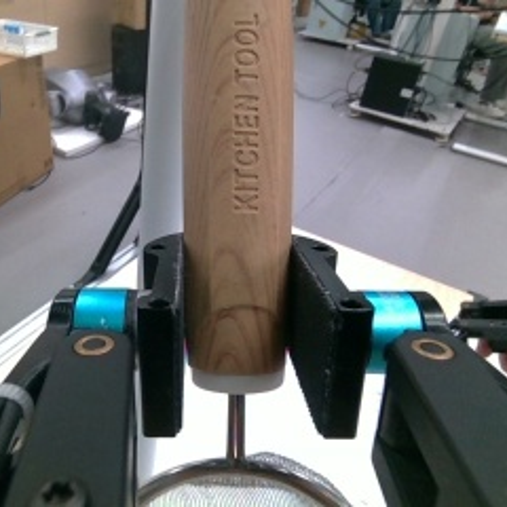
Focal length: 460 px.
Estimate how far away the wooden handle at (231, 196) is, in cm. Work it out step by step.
True span: about 2.3 cm
Edges: (184, 196), (290, 196)
Span in pixels = 290 - 184 = 106 px
Distance = focal length * true span / span in pixels = 460 * 2.3 / 106 = 10.0 cm
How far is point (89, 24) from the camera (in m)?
3.31
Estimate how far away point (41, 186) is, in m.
2.07
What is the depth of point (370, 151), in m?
2.72
